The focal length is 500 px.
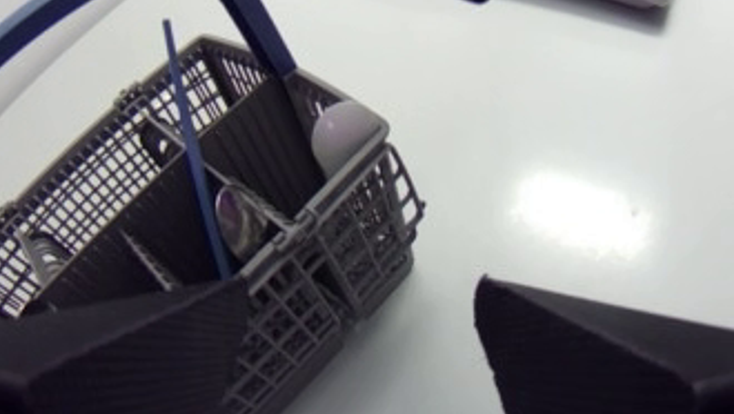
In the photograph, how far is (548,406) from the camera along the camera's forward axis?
74 mm

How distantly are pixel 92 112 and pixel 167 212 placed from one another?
31.5 cm

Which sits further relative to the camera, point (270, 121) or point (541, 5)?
point (541, 5)

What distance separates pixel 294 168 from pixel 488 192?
0.123 m

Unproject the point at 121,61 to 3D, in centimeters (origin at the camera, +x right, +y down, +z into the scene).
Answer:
(-27.7, -15.9, 50.1)

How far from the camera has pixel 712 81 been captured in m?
0.323

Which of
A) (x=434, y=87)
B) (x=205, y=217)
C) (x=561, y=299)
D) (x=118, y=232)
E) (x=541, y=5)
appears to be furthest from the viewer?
(x=541, y=5)

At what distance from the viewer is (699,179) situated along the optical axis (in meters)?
0.283

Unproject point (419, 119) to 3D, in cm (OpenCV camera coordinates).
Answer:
(3.8, -6.4, 36.1)

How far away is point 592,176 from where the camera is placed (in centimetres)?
30.3

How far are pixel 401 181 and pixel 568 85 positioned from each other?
0.149 m

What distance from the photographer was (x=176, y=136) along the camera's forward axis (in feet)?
0.795

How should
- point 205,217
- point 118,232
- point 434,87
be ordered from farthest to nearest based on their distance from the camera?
point 434,87
point 205,217
point 118,232

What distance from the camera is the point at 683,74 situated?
0.332 m

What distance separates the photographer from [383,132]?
0.201 m

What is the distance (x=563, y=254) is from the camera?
28.0cm

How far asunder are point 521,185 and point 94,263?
25.0 cm

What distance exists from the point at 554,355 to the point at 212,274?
22.5 centimetres

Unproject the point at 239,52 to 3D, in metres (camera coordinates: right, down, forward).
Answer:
(-0.070, -0.083, 0.259)

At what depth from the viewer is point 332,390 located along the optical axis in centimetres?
26.5

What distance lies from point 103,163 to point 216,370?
0.223 metres

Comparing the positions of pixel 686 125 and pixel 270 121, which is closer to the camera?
pixel 270 121

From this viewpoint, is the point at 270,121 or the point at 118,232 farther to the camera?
the point at 270,121
